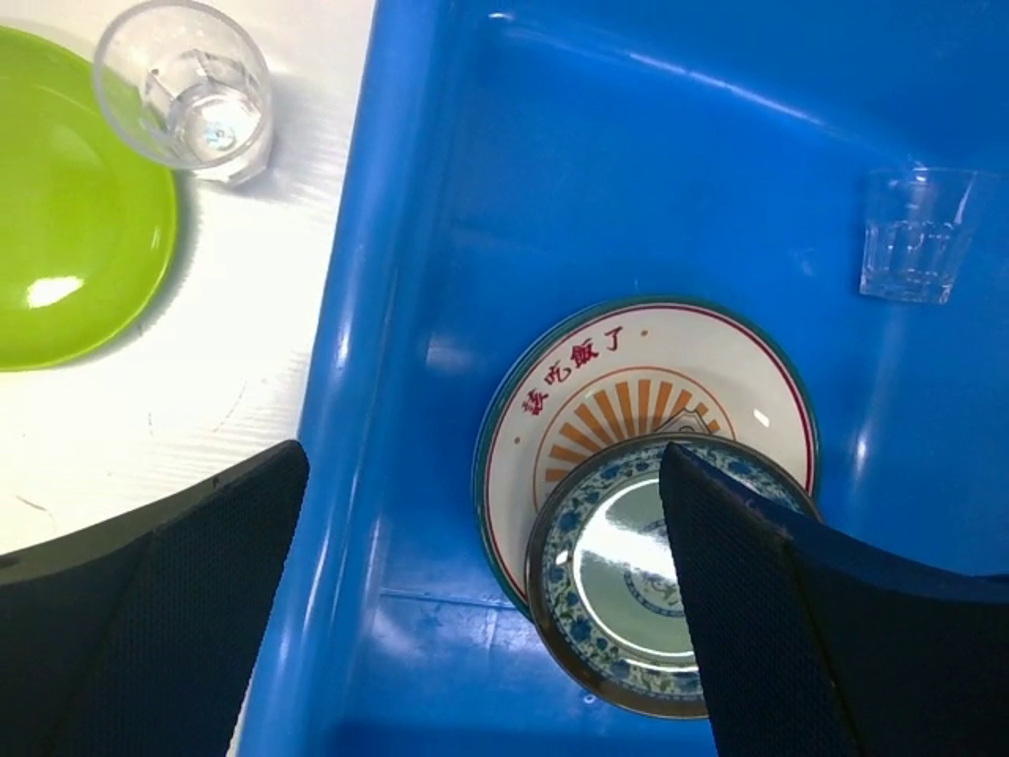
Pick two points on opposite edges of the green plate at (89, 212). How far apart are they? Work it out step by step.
Real size ≈ 13.2 cm
Edges: (89, 65), (89, 350)
Size in the image = 350 - 65 = 285 px
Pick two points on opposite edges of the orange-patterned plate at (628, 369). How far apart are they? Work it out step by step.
Real size ≈ 18.9 cm
Edges: (474, 495), (788, 363)
Size in the image = √((788 - 474)² + (495 - 363)²) = 341 px
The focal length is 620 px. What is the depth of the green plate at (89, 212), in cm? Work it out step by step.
Distance = focal length × real size / size in the image = 620 × 13.2 / 285 = 28.7 cm
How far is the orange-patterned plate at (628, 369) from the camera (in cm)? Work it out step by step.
Distance = focal length × real size / size in the image = 620 × 18.9 / 341 = 34.4 cm
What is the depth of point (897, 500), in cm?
39.1
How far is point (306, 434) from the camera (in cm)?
19.1
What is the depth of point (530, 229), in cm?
34.2
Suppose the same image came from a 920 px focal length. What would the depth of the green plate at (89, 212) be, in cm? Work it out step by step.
Distance = focal length × real size / size in the image = 920 × 13.2 / 285 = 42.6 cm
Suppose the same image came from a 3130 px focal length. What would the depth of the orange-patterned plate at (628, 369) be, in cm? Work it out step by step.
Distance = focal length × real size / size in the image = 3130 × 18.9 / 341 = 173.5 cm
